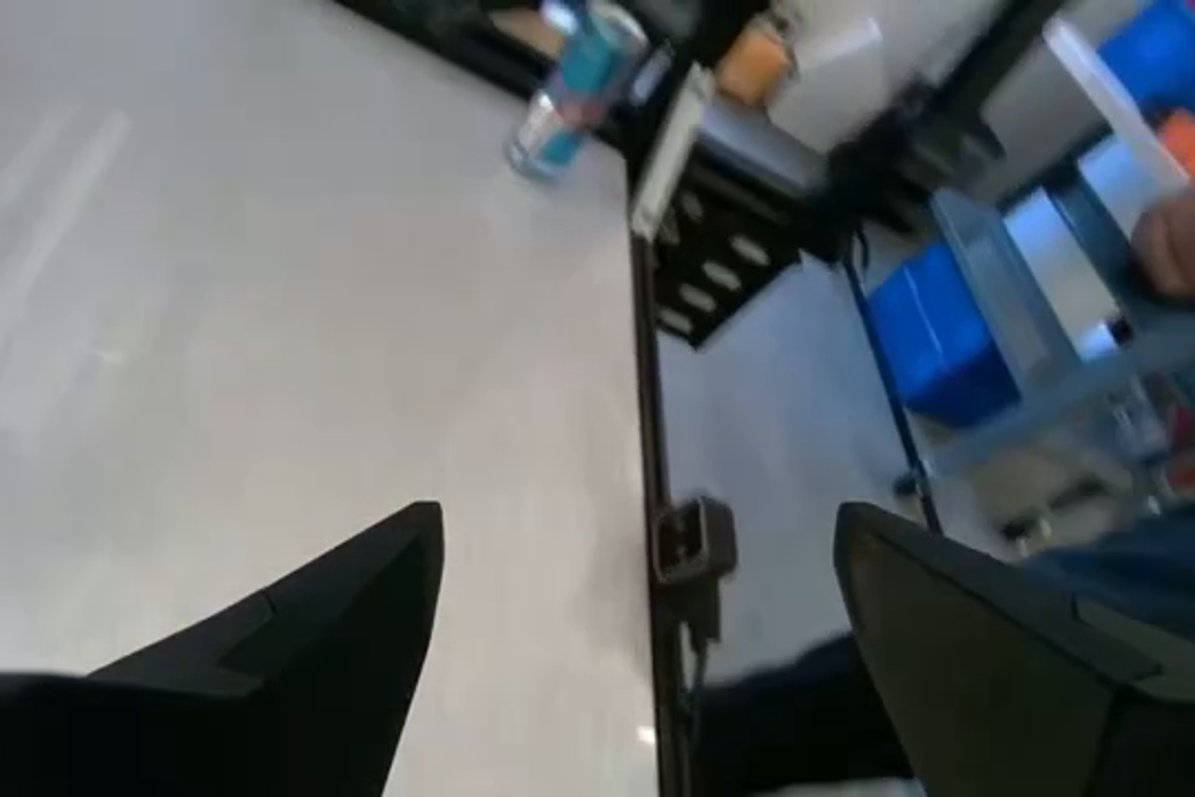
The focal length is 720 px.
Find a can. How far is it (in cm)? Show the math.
Location: (600, 54)
Endpoints: (550, 76), (607, 111)
Size in the image = sqrt((607 - 550)**2 + (111 - 76)**2) = 67 px
True size ~ 5.0 cm
Depth = focal length * true size / size in the image = 720 * 5.0 / 67 = 53.7 cm
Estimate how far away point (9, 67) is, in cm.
39.9
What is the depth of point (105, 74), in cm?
43.0
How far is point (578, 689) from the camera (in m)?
0.38
